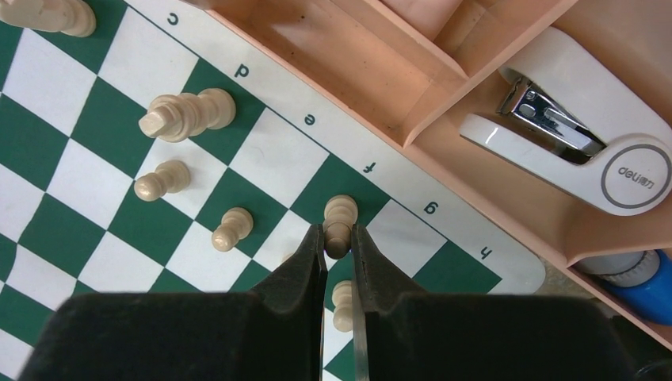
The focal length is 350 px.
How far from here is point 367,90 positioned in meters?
0.145

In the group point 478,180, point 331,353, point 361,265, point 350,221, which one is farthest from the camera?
point 331,353

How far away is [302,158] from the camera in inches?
6.58

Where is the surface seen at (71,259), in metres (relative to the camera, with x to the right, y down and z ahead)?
(-0.156, 0.037, 0.196)

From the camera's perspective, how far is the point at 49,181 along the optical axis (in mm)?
181

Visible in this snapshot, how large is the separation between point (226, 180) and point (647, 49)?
165 millimetres

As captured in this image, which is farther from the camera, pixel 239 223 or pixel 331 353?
pixel 331 353

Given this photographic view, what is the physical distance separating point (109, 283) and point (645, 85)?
0.857 feet

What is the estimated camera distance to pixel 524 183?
0.444 ft

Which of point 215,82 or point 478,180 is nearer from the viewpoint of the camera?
point 478,180

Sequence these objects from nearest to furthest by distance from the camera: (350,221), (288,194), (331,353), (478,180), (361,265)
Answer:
(361,265), (478,180), (350,221), (288,194), (331,353)

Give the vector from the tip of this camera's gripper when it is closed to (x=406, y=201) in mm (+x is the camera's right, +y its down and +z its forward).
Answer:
(33, -13, 21)

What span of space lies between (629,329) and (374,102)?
0.519ft

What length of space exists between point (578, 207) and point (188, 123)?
0.153 metres

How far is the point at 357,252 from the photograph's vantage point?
0.109 meters

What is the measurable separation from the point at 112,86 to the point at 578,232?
21.5 cm

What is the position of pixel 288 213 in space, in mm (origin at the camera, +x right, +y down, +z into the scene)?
(-28, 9, 177)

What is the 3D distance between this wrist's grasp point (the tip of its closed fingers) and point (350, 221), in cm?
0.7

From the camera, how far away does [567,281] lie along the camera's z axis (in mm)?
179

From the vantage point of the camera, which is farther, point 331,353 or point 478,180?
point 331,353

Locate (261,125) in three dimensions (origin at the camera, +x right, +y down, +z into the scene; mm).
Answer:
(-39, -34, 164)

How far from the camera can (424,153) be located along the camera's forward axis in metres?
0.124

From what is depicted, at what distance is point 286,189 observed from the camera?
17.3 cm

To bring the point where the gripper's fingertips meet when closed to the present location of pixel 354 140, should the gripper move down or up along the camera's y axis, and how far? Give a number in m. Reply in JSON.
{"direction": "up", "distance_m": 0.042}

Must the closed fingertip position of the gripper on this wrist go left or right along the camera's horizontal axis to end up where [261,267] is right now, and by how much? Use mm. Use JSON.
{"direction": "left", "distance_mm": 43}

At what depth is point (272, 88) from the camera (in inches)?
6.21

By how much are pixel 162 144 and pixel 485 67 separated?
0.151 metres
